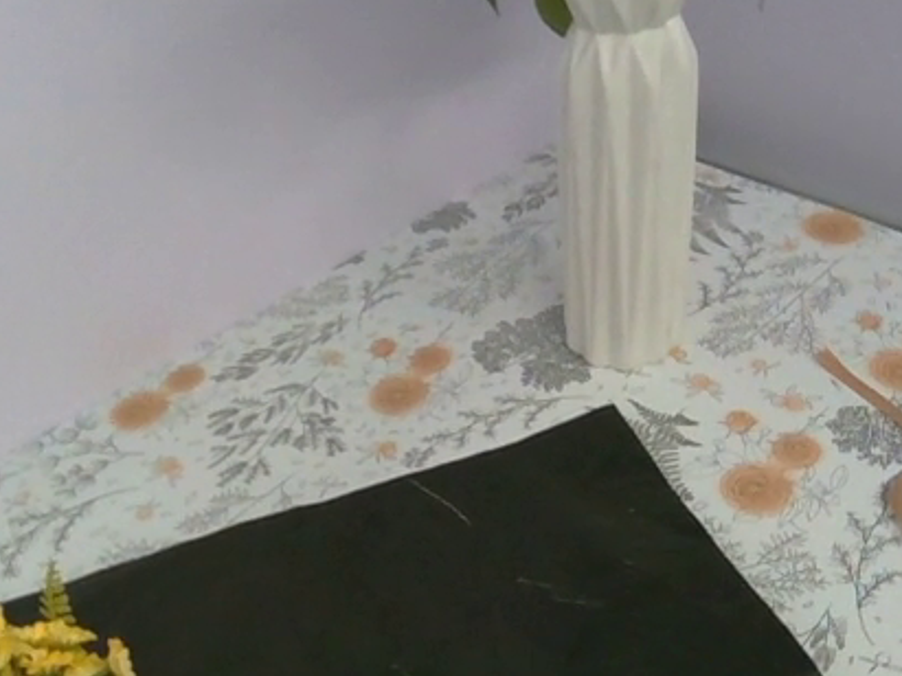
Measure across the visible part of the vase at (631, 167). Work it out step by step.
Real span ≈ 7.7 cm
Endpoints: (560, 167), (694, 167)
Span in pixels = 694 - 560 = 134 px
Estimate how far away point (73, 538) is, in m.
0.572
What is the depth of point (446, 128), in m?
0.781
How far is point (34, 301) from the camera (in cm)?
60.4
